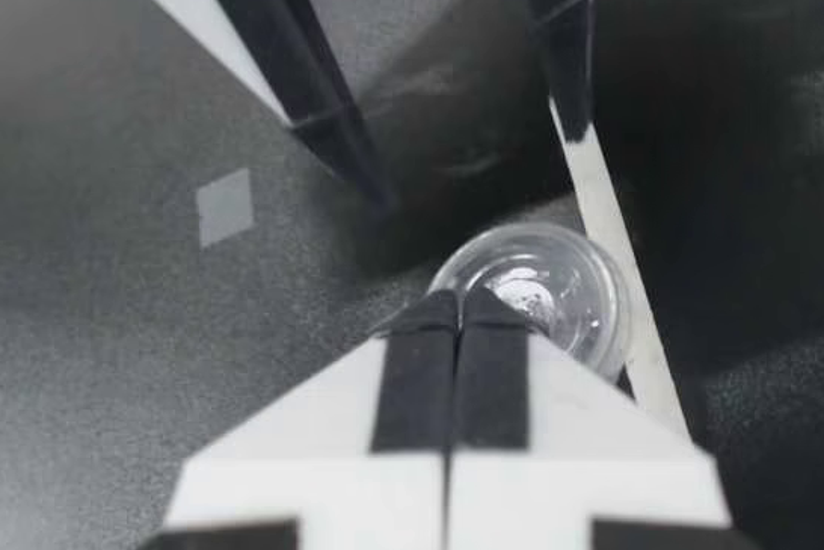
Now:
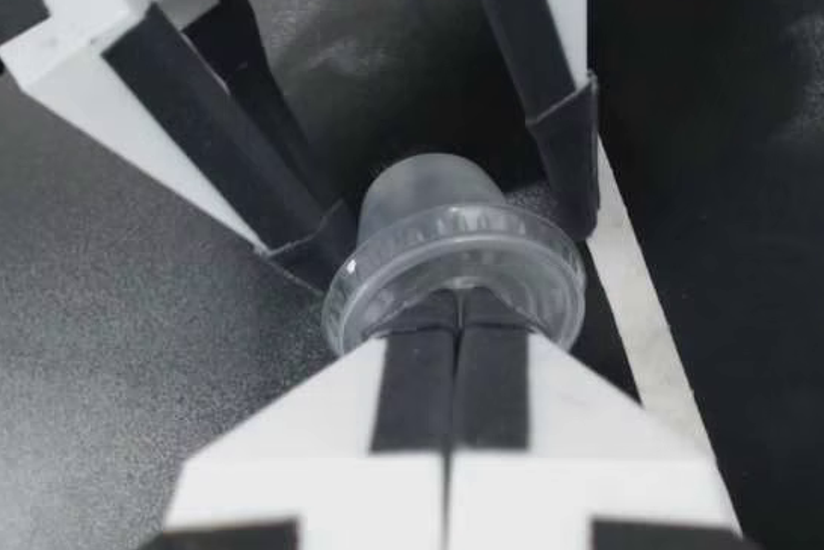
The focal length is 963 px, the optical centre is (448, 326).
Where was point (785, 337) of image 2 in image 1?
[793, 471]
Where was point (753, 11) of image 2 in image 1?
[779, 192]
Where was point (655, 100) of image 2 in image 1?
[693, 258]
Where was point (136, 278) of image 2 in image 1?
[218, 364]
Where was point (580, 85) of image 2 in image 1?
moved
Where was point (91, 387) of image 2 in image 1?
[168, 457]
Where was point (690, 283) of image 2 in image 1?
[715, 417]
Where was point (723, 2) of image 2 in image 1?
[754, 182]
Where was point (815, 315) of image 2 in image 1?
[819, 454]
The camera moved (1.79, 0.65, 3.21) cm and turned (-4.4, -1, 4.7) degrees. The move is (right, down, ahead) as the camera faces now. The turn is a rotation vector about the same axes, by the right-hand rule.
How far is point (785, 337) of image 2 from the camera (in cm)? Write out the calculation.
In image 1: (793, 471)
Lens distortion: small
Without the rotation = (793, 471) rotated by (4.4, 1, -4.7) degrees = (817, 368)
Parallax in x = 817 − 785 = 32 px
Pixels from centre = 817 − 448 = 369 px
Depth = (focal length × move right − pixels from centre × move ahead) / parallax = (963 × 1.79 − 369 × 3.21) / 32 = (1723.77 − 1184.49) / 32 = 539.28 / 32 = 16.9 cm
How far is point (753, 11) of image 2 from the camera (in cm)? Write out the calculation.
In image 1: (779, 192)
Lens distortion: small
Without the rotation = (779, 192) rotated by (4.4, 1, -4.7) degrees = (788, 87)
Parallax in y = 87 − 11 = 76 px
Pixels from centre = 87 − 326 = -239 px
Depth = (focal length × move down − pixels from centre × move ahead) / parallax = (963 × 0.65 − (-239) × 3.21) / 76 = (625.95 − (-767.19)) / 76 = 1393.14 / 76 = 18.3 cm
